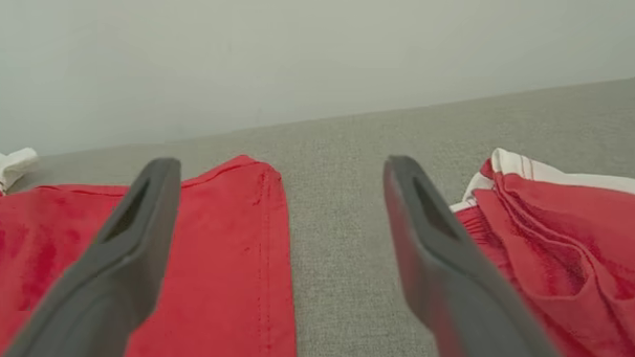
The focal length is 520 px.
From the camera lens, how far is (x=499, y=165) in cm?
27.7

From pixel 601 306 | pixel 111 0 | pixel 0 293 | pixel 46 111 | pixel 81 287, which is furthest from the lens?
pixel 46 111

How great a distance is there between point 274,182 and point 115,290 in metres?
0.270

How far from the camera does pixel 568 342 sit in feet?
0.629

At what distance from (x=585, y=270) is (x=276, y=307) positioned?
14.0 cm

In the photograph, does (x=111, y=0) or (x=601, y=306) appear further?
(x=111, y=0)

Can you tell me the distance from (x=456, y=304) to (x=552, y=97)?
0.408 m

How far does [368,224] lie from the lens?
310 millimetres

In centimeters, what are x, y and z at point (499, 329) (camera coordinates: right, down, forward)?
(2.4, 2.0, 7.3)

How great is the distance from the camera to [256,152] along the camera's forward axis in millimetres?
411

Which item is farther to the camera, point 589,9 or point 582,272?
point 589,9

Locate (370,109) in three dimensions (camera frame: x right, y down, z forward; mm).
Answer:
(65, -84, 624)

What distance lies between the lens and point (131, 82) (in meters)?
0.604

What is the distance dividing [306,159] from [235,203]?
79 mm

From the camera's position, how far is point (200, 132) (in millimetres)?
642

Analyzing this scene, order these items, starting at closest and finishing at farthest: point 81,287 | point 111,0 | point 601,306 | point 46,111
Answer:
1. point 81,287
2. point 601,306
3. point 111,0
4. point 46,111

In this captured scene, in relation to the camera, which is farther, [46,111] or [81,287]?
[46,111]

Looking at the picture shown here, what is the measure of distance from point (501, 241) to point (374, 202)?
10.9 centimetres

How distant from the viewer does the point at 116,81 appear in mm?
604

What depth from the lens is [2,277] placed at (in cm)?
28.9

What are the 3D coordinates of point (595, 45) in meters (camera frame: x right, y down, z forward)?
(0.318, -0.152, 0.582)

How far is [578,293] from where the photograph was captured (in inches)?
7.00
